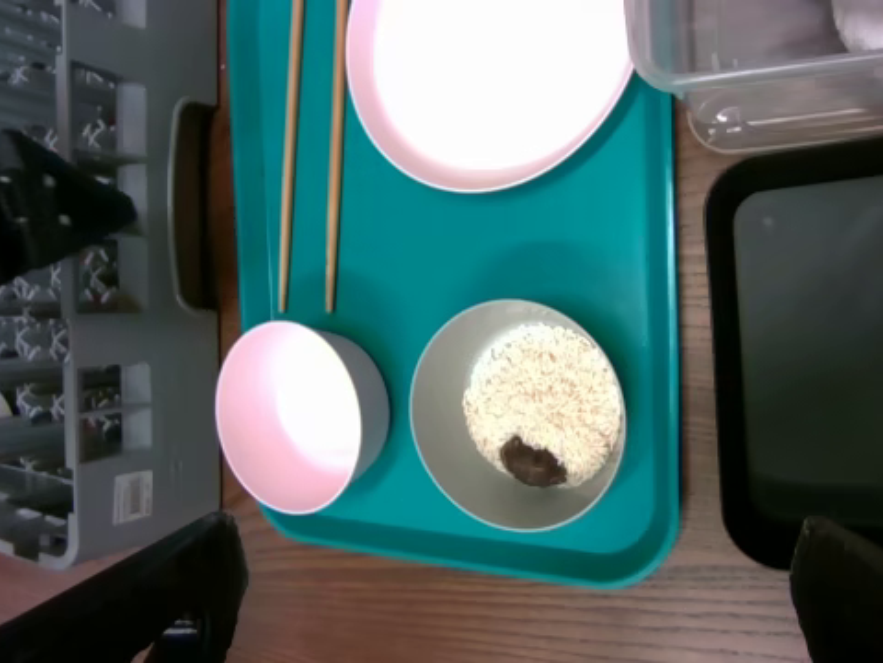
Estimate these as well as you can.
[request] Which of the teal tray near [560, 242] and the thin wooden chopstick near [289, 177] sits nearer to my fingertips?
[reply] The teal tray.
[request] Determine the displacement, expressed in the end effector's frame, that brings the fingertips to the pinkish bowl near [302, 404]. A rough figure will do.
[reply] Left 6 inches, down 6 inches, forward 11 inches.
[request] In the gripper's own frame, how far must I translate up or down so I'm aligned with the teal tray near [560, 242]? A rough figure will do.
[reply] Down 1 inch.
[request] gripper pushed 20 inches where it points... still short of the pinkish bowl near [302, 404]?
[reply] No.
